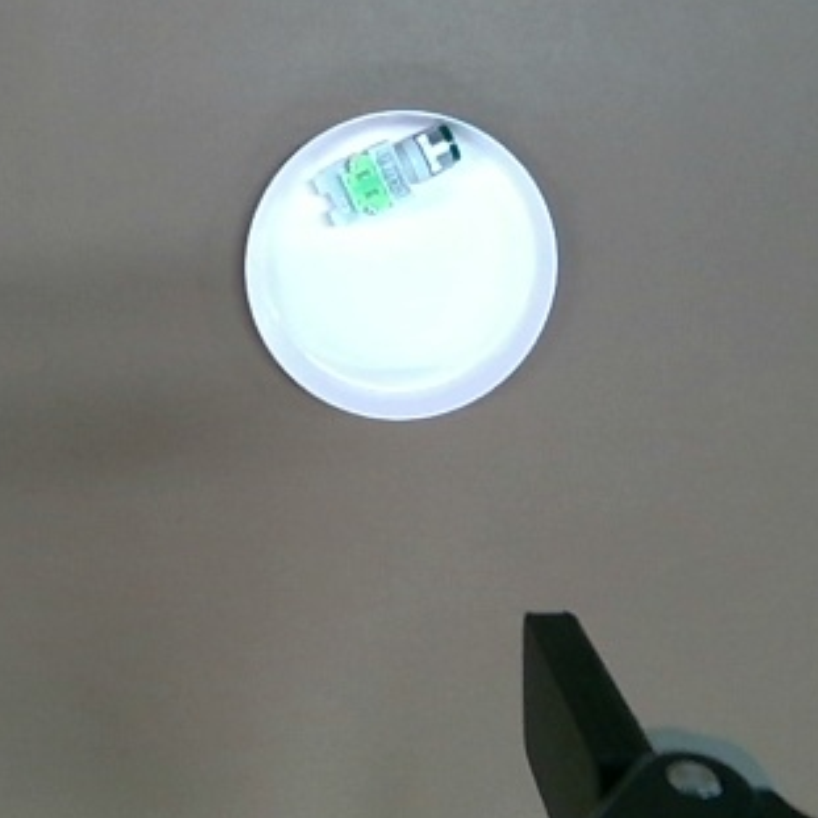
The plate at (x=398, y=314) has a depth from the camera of 61.8 cm.
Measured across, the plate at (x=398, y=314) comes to 18.5 cm.
